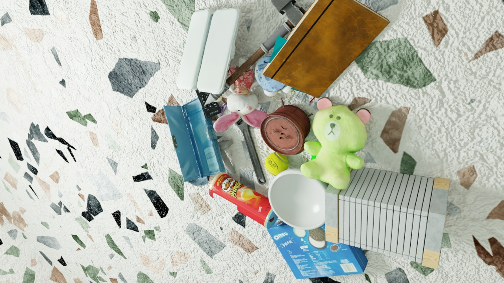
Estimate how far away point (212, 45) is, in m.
0.86
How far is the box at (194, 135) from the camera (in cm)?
103.4
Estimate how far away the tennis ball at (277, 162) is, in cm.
99.6
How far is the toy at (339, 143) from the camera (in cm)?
84.5
